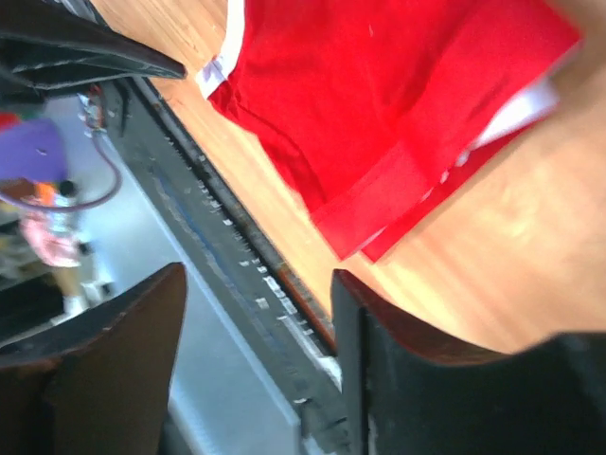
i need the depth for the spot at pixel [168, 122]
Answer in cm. I'd say 42.6 centimetres.
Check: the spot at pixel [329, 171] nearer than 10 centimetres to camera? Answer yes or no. no
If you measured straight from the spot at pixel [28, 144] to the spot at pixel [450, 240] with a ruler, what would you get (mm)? Around 760 millimetres, point to point.
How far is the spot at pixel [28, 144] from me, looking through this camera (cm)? Roughly 69.7 centimetres.
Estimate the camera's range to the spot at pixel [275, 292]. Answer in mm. The spot at pixel [275, 292] sits about 380 millimetres away.
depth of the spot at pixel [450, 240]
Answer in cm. About 23.0 centimetres.
